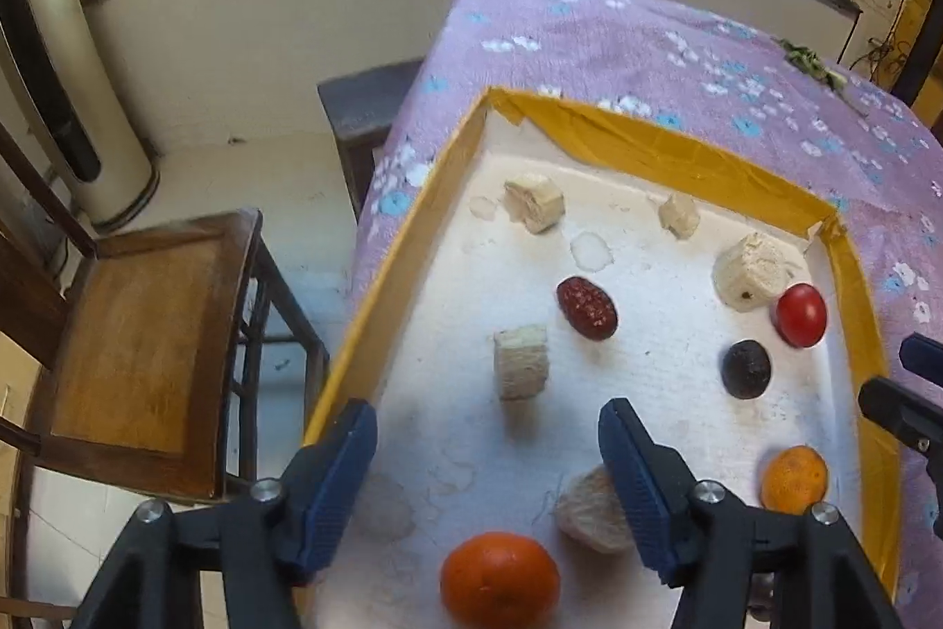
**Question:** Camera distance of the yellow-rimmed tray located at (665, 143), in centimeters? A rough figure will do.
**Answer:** 20

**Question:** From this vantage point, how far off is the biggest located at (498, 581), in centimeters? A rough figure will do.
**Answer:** 10

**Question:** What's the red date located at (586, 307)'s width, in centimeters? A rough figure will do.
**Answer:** 2

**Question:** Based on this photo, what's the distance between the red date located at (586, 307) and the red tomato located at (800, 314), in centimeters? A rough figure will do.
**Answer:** 11

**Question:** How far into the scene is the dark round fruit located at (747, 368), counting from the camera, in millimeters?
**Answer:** 154

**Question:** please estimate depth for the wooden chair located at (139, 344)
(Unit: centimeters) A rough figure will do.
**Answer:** 45

